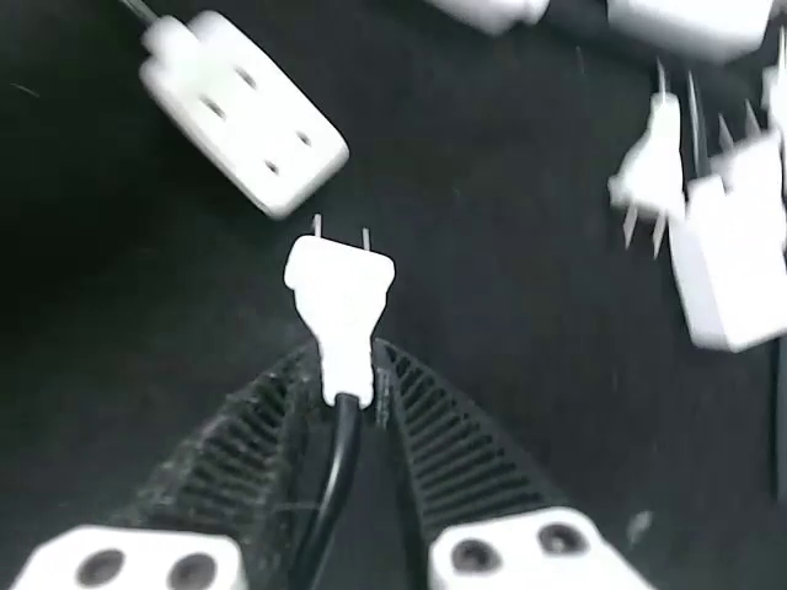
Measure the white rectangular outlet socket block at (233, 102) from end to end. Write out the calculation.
Physical size ≈ 6.7 cm
Edge pixels: (154, 23), (318, 186)
Apparent size = sqrt((318 - 154)^2 + (186 - 23)^2) = 231 px
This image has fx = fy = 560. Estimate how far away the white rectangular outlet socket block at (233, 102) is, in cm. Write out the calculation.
Depth = focal length * physical size / apparent size = 560 * 6.7 / 231 = 16.2 cm
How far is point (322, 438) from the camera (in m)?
0.175
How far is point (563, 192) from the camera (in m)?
0.195
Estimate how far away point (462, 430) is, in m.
0.100
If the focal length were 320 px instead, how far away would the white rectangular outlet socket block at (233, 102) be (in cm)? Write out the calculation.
Depth = focal length * physical size / apparent size = 320 * 6.7 / 231 = 9.3 cm
